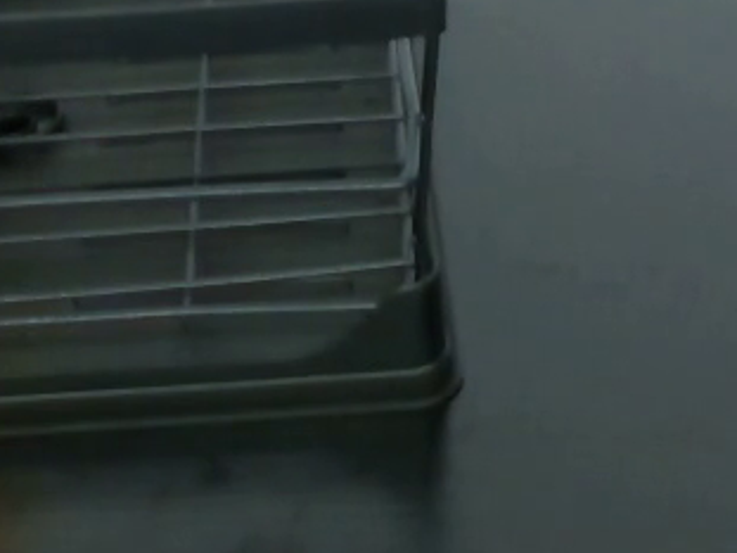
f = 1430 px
- Does the spot at pixel (629, 312) or the spot at pixel (126, 103) sit farther from the camera?
- The more distant is the spot at pixel (126, 103).
- How far does the rack at (190, 221) lie from the point of view of this shot in inches?
- Estimated at 19.7 inches.
- camera to the spot at pixel (702, 145) distance pls
Answer in inches.
- The camera is 21.9 inches from the spot at pixel (702, 145).
- depth from camera for the spot at pixel (489, 350)
Answer in inches.
- Around 18.1 inches.
- Quick one: depth of the spot at pixel (380, 70) in inches?
- Roughly 23.0 inches from the viewpoint.
